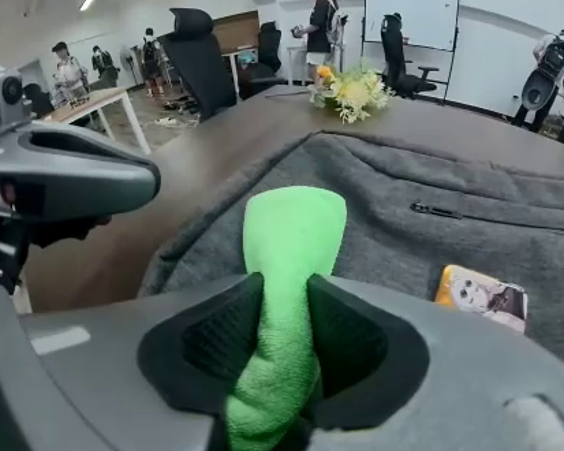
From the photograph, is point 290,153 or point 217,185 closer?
point 290,153

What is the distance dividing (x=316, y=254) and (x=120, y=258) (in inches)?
8.38

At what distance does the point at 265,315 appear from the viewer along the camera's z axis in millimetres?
103

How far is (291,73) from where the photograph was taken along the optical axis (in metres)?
2.677

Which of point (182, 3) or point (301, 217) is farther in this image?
point (182, 3)

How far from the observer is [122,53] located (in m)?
3.441

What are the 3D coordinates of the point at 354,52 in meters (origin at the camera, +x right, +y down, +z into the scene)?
(1.078, -2.454, 2.204)

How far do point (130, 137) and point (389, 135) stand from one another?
3141 millimetres

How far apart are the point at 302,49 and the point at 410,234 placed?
3.404 m

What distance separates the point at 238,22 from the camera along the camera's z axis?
7.975 ft

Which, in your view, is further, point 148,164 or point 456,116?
point 456,116

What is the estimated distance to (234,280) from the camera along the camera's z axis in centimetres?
9.5

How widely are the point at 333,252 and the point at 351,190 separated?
0.081 metres

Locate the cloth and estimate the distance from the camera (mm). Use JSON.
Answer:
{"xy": [284, 283], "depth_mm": 101}

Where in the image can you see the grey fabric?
(507, 228)

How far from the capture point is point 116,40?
3.115 m

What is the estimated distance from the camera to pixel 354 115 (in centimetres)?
36.4

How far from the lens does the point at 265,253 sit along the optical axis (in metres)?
0.113

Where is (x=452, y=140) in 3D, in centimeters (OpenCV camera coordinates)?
(32.9, -14.4, 29.9)
